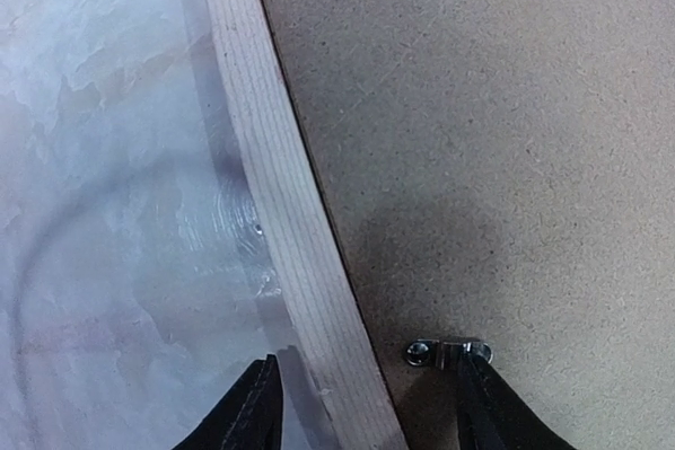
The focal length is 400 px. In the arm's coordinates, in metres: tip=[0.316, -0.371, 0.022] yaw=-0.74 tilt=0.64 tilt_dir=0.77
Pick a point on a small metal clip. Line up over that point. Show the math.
Small metal clip: pixel (424, 353)
Where the gripper would land: (367, 377)
Error right in the image ~ 0.016 m
Error up in the image ~ 0.005 m
Image right, in the arm's axes = (cos(yaw), sin(yaw)) = (cos(-0.74), sin(-0.74)) = (0.738, -0.674)
Image up, in the arm's axes = (-sin(yaw), cos(yaw)) = (0.674, 0.738)
Move = error right * image right + error up * image up = 0.016 * (0.738, -0.674) + 0.005 * (0.674, 0.738) = (0.015, -0.007) m
Target = tip + move = (0.316, -0.371) + (0.015, -0.007) = (0.331, -0.378) m
Distance to move = sqrt(0.015**2 + (-0.007)**2) = 0.017 m
Lined up to begin with (within 0.02 m)? 0.017 < 0.02, so yes
